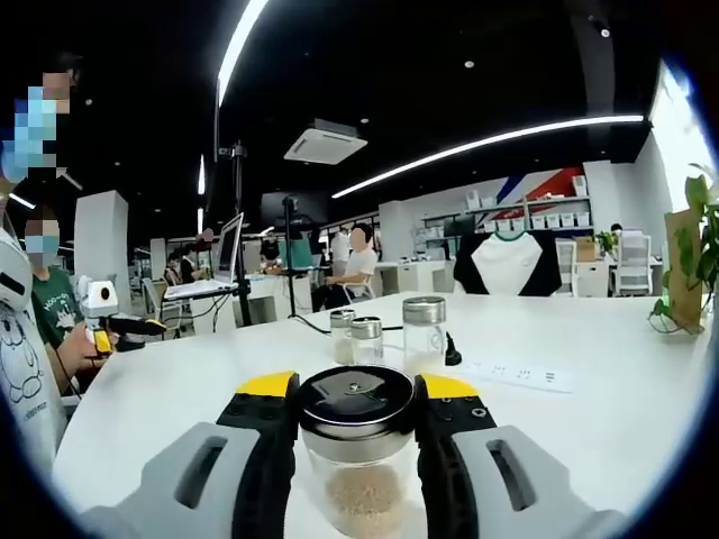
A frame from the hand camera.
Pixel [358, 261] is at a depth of 2.57 m.
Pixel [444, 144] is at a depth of 3.54 m.
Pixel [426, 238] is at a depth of 5.39 m.
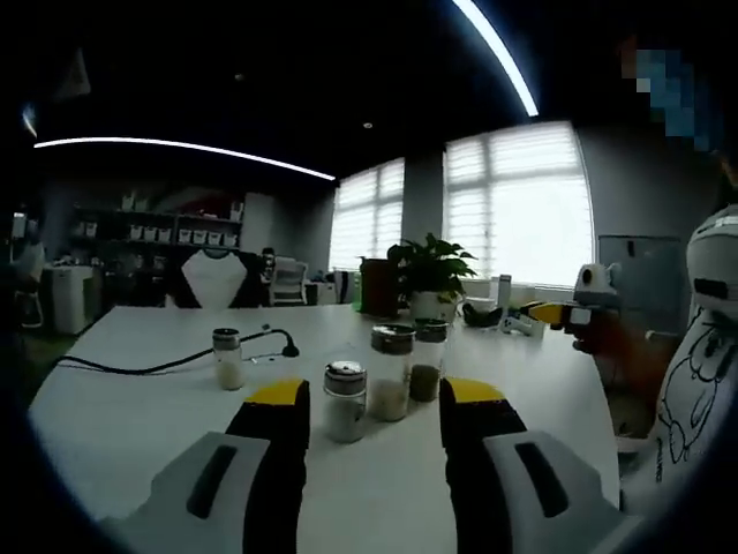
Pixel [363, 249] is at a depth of 3.89 m.
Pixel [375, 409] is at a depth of 0.28 m.
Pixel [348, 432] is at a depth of 0.22 m.
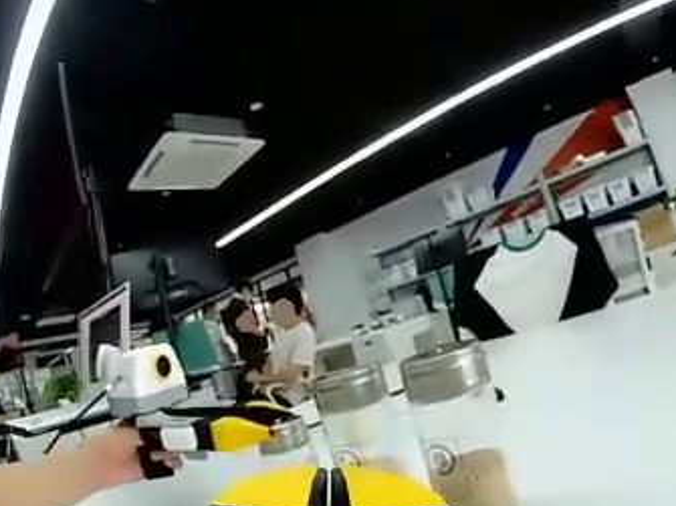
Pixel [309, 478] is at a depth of 0.10 m.
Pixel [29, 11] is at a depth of 1.34 m.
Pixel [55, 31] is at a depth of 1.86 m.
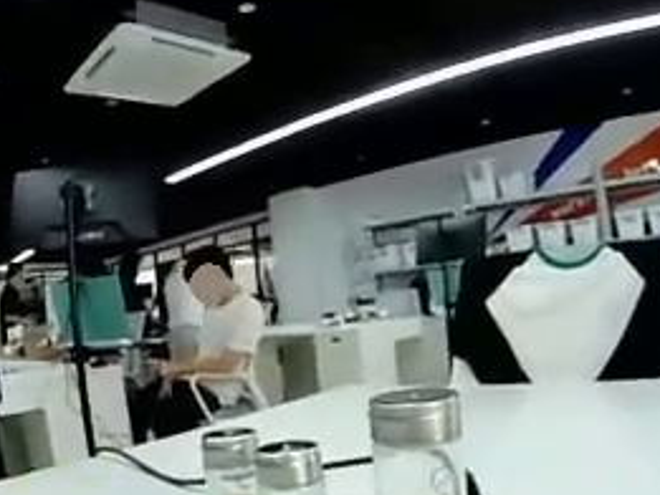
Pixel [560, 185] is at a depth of 5.00 m.
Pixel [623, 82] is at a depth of 4.59 m.
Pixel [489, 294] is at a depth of 1.06 m.
